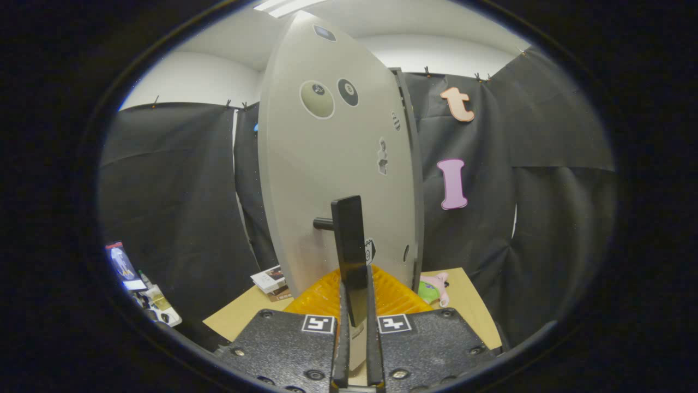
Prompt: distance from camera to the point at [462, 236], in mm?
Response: about 765 millimetres

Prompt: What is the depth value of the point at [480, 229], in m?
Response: about 0.739 metres

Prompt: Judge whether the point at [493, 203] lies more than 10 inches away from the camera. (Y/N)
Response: Y

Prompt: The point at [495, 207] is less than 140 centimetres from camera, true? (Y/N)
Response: Y

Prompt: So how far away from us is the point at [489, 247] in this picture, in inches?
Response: about 28.8 inches

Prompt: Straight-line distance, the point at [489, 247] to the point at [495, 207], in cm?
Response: about 26.6 centimetres

